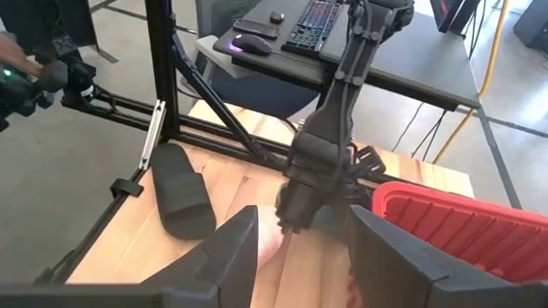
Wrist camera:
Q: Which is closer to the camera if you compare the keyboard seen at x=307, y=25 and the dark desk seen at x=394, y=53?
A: The dark desk is the nearer one.
